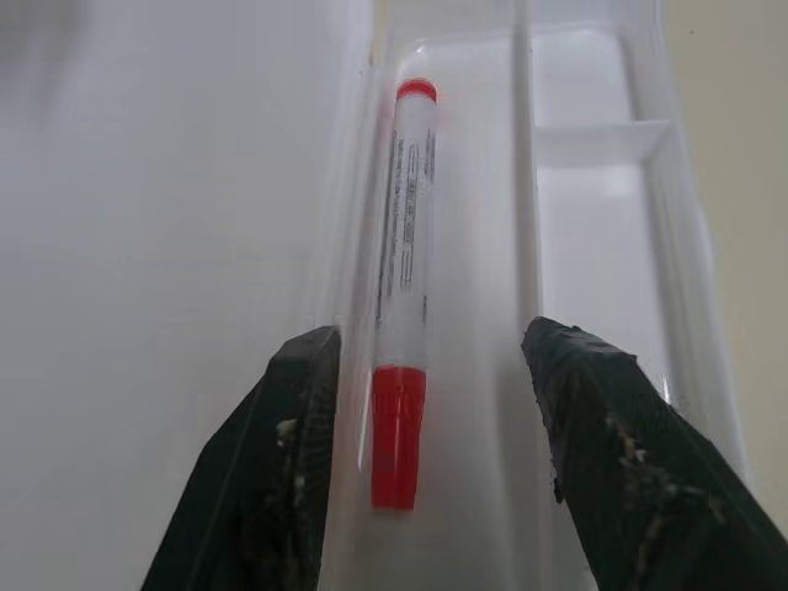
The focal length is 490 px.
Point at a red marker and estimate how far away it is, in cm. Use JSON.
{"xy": [404, 328], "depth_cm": 12.9}
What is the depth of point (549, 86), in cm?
16.3
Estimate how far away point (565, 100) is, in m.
0.159
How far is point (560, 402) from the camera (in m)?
0.088
